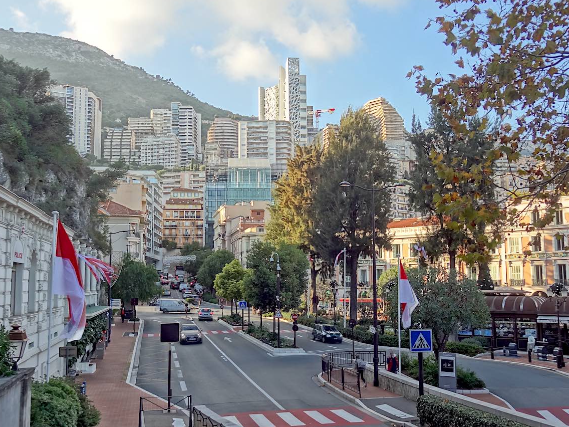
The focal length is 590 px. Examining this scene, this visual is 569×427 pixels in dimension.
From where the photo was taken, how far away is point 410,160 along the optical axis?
38.7 metres

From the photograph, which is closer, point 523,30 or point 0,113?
point 523,30

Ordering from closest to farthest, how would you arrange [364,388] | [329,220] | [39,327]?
1. [39,327]
2. [364,388]
3. [329,220]

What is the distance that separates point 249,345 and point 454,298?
1993 cm

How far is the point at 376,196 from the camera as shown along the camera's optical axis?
4700cm

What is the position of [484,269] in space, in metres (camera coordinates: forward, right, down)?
(21.90, 7.53, 2.13)

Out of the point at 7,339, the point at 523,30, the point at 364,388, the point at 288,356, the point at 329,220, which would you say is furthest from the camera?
the point at 329,220

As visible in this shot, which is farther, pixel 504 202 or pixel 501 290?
pixel 501 290

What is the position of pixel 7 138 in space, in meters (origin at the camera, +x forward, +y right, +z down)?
(32.98, -15.38, -4.19)

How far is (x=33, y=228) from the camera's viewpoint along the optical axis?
62.1 ft

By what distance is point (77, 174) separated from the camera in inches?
1755

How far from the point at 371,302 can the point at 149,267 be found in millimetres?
24648

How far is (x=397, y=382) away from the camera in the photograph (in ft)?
75.8

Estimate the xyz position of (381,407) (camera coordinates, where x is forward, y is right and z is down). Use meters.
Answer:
(20.85, 3.48, 6.96)

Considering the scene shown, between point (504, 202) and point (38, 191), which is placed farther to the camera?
point (38, 191)

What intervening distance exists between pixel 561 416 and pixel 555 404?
74.6 inches

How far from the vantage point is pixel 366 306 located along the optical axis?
196ft

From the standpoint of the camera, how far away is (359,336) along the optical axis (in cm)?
4266

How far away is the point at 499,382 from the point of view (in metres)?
24.9

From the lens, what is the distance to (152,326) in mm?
58184

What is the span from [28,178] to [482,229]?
2705 cm

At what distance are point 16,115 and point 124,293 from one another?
1065 inches

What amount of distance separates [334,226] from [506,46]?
128 feet
